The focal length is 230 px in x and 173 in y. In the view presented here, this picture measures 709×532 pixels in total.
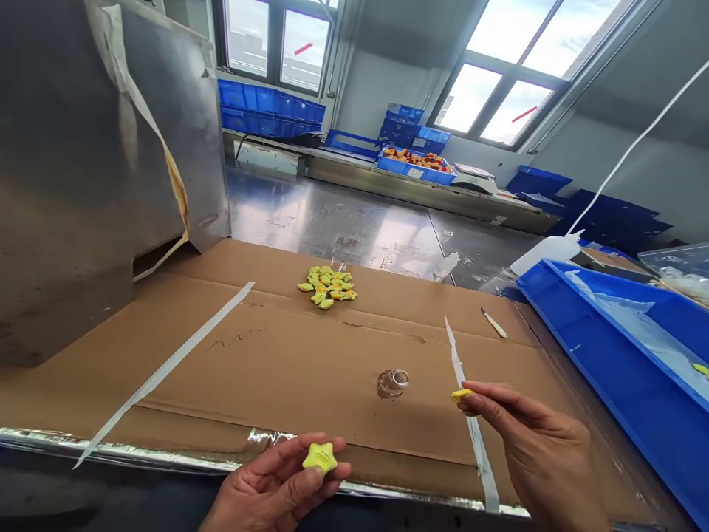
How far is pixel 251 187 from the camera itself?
1247 millimetres

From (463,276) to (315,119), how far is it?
4.590 ft

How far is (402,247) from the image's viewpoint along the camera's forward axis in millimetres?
677

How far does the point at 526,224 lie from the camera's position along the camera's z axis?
1354mm

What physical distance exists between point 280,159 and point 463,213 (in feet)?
3.49

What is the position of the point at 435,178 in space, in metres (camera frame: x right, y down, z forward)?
(0.384, -0.548, 1.080)

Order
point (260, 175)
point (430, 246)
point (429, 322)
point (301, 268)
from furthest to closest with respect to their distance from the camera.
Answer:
point (260, 175) → point (430, 246) → point (301, 268) → point (429, 322)

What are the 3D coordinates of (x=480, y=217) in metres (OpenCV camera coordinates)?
(0.741, -0.378, 1.346)

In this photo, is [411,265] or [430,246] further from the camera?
[430,246]

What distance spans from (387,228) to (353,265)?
0.32 m

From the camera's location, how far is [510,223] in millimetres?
1335

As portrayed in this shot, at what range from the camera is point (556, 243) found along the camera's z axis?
0.64m

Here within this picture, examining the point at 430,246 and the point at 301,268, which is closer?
the point at 301,268

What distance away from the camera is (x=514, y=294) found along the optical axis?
59.8 centimetres

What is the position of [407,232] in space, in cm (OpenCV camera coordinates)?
(18.3, -15.2, 78.9)

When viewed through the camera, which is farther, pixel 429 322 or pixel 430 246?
pixel 430 246

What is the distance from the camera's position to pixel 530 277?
600mm

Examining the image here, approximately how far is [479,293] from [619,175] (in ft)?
11.77

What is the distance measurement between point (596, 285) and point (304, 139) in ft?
4.73

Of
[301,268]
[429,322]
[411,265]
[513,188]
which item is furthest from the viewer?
[513,188]

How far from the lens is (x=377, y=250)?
2.093 ft

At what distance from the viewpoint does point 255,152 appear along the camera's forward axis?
1101mm

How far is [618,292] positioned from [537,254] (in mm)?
229
